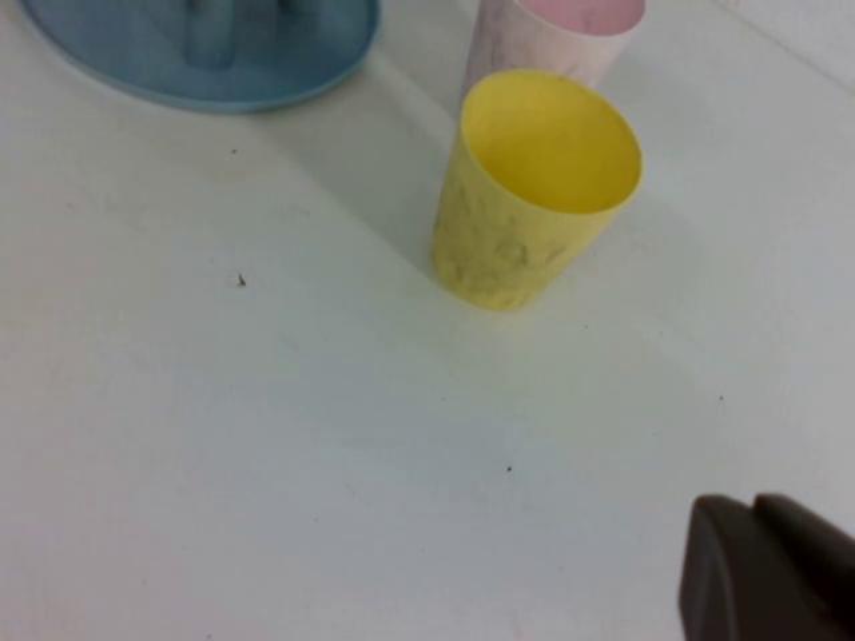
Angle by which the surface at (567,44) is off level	86°
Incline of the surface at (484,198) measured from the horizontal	86°
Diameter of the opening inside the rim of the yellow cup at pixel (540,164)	72 millimetres
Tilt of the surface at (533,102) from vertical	13°
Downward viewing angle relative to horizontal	54°
